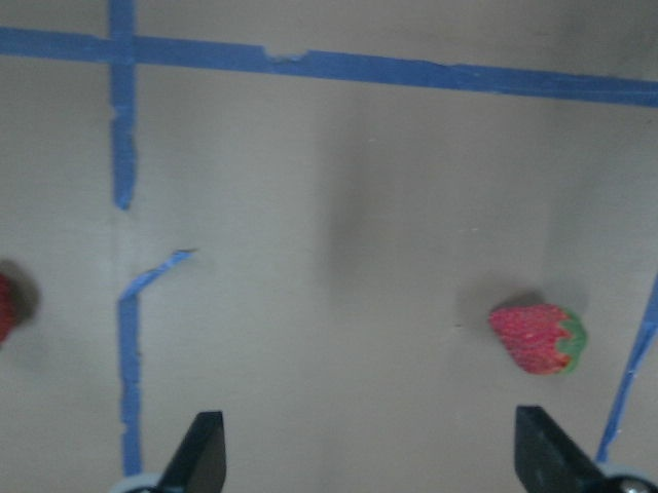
> Which of the spot at pixel (126, 462) and the spot at pixel (339, 198) is the camera farther from?
The spot at pixel (126, 462).
> Which of the spot at pixel (443, 386) and the berry at (537, 337) is the camera farther from?
The spot at pixel (443, 386).
> For this image, determine the depth of the spot at pixel (553, 287).
About 22.0 centimetres.
> Work out how far the spot at pixel (224, 151) is from the camera's viewpoint.
About 19.5 centimetres.
